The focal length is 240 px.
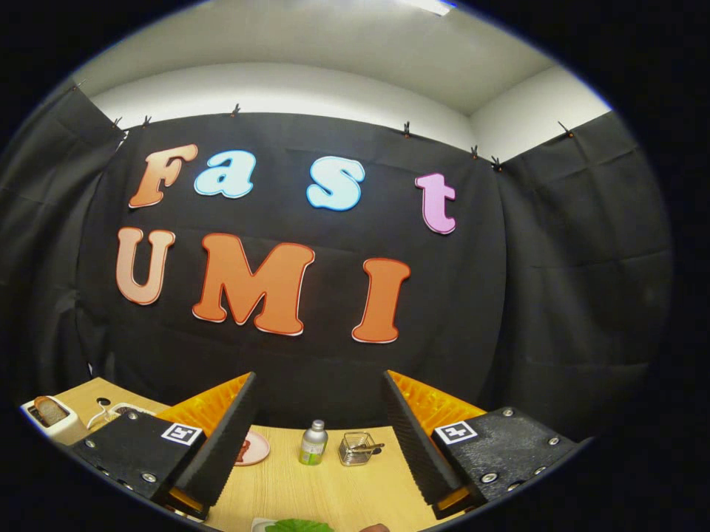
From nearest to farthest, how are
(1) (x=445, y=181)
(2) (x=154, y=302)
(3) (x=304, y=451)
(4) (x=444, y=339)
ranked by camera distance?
(3) (x=304, y=451) → (2) (x=154, y=302) → (4) (x=444, y=339) → (1) (x=445, y=181)

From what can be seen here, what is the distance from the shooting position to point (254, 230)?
724 mm

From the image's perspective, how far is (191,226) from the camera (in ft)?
2.230

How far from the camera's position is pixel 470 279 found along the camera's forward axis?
2.903 feet

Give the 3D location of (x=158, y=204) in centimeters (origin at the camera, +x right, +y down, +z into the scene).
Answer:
(-72.1, -28.2, 66.1)

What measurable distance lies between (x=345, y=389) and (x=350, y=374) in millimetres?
67

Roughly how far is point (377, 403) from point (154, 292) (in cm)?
89.9

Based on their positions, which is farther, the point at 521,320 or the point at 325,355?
the point at 521,320

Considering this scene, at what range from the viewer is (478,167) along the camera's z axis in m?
1.041

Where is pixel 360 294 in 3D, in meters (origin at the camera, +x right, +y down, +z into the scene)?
(0.019, 0.103, 0.766)

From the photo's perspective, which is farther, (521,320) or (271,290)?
(521,320)

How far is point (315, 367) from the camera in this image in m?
0.693

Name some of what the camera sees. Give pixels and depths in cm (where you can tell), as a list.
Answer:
- wooden table (316,491)
- small wire holder (359,448)
- pink plate (252,448): 41.3 cm
- toaster (53,420)
- leafy greens (299,527)
- small metal bottle (312,442): 38.1 cm

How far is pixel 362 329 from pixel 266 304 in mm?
314

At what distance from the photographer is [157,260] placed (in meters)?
0.636

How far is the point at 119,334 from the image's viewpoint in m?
0.563

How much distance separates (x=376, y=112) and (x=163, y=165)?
130.4 centimetres

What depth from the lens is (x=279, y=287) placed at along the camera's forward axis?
2.320ft
